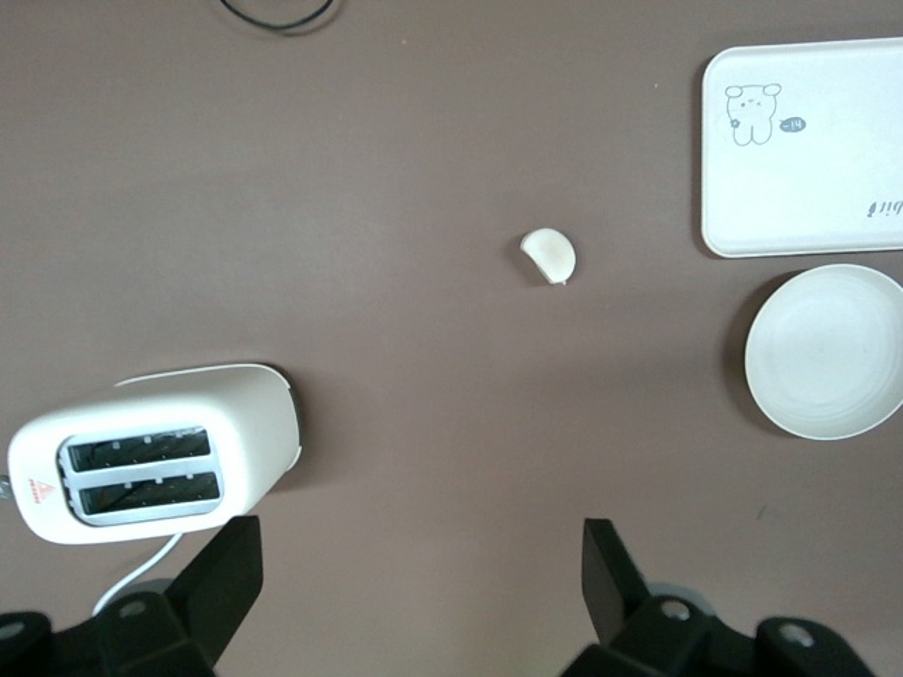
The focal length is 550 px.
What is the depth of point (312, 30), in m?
0.586
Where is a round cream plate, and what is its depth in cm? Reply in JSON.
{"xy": [826, 354], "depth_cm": 62.7}
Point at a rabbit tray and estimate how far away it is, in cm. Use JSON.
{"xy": [804, 148], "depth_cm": 59.5}
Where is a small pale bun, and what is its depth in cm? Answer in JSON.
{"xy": [549, 254], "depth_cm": 59.5}
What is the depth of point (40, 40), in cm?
58.9
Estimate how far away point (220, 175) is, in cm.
60.7
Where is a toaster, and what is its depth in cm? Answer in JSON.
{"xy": [148, 452], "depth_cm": 51.1}
